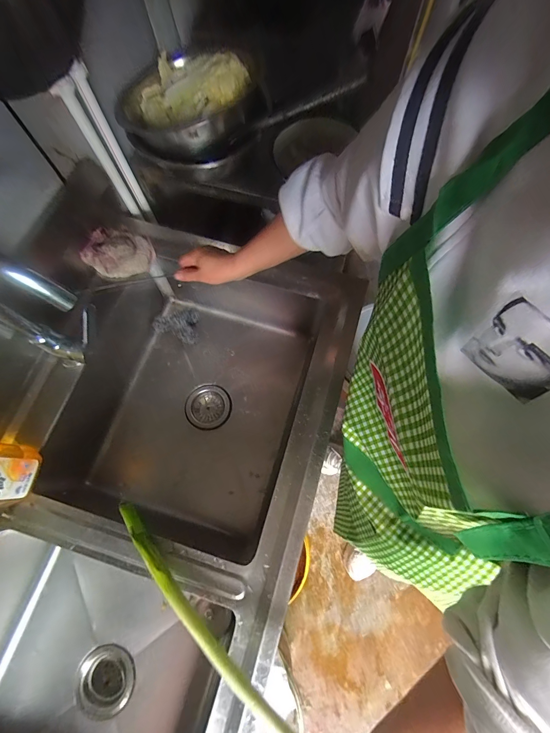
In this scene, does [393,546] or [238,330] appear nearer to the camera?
[393,546]

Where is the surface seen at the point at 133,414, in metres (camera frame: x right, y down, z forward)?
(-0.336, 0.114, 0.770)

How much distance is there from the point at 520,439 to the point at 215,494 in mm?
649

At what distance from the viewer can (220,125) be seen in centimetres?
59.3

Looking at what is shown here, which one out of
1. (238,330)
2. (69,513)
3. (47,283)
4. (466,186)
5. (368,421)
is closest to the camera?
(466,186)

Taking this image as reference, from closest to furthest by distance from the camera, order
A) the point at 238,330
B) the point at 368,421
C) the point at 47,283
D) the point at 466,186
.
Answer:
the point at 466,186, the point at 47,283, the point at 368,421, the point at 238,330

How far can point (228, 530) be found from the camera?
2.261 ft

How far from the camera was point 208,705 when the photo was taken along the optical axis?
60.8 centimetres

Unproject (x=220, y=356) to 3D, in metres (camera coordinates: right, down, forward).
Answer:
(-0.140, -0.026, 0.836)

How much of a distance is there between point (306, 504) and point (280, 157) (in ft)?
2.14

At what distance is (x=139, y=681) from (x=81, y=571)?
0.756ft

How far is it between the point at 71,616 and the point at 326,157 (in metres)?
0.94

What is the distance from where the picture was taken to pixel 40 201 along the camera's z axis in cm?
54.5

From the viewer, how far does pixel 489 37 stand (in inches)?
6.49

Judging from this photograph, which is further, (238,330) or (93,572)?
(238,330)

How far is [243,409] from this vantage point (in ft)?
2.58

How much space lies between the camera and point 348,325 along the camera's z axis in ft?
2.12

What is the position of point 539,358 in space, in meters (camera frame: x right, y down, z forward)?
(0.132, -0.004, 0.161)

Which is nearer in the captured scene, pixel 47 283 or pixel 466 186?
pixel 466 186

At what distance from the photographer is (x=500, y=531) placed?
7.07 inches

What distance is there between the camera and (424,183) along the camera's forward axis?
0.707 feet

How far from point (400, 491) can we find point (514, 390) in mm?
223

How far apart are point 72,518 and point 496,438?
60.5 centimetres
